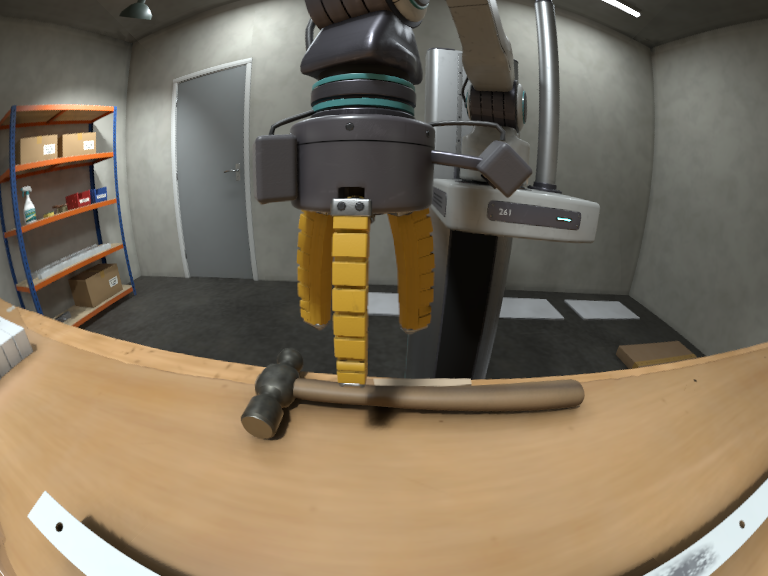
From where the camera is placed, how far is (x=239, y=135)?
2.167 m

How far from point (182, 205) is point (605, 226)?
4074 mm

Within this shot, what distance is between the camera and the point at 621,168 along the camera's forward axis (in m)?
2.070

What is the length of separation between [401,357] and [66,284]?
117.66 inches

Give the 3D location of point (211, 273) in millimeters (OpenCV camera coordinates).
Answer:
(-1716, -144, 2670)

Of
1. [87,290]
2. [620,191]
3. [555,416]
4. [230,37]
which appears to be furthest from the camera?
[620,191]

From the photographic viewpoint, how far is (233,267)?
8.647 feet

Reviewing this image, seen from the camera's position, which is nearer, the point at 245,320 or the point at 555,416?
the point at 555,416

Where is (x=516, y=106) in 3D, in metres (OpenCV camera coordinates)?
(0.235, -0.322, 0.433)

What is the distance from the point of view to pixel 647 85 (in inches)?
66.34

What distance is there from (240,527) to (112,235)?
138.23 inches

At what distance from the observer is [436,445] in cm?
19.9

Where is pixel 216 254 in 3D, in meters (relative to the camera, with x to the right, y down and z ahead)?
(-1.612, -0.322, 2.592)

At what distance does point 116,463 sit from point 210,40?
3.236m

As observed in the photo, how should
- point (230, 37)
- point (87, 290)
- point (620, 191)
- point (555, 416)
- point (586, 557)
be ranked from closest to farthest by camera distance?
1. point (586, 557)
2. point (555, 416)
3. point (87, 290)
4. point (230, 37)
5. point (620, 191)

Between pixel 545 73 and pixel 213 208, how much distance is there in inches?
107.90

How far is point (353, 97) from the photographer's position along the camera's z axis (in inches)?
5.26

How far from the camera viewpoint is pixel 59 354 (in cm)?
23.0

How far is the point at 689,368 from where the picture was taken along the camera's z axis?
243 millimetres

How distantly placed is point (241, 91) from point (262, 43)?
474mm

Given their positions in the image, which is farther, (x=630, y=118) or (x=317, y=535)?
(x=630, y=118)

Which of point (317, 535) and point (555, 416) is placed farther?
point (555, 416)

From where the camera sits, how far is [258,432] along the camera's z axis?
190mm
